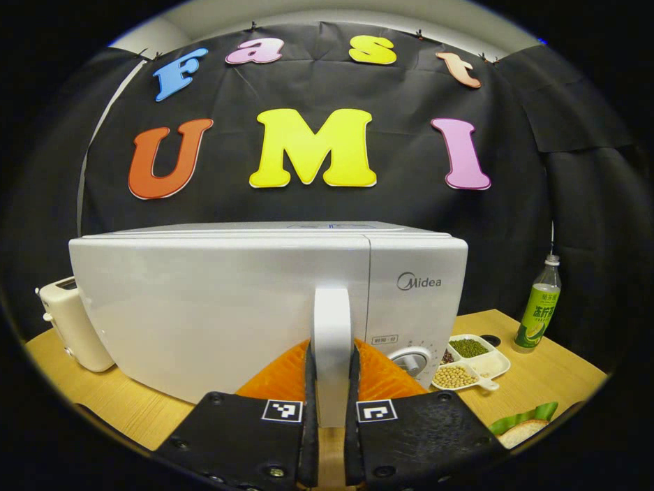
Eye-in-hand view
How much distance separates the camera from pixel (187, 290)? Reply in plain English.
It's 13.5 centimetres away.
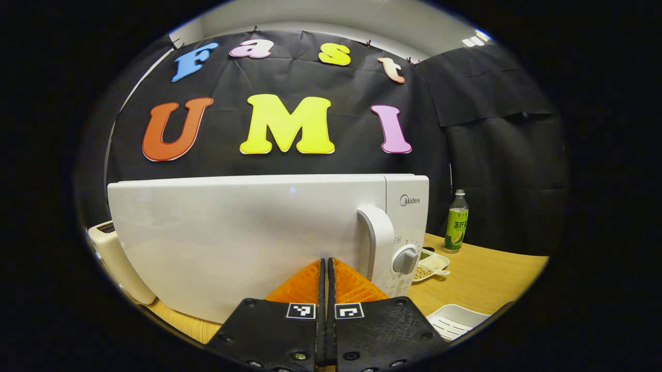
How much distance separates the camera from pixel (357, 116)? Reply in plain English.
It's 65.0 centimetres away.
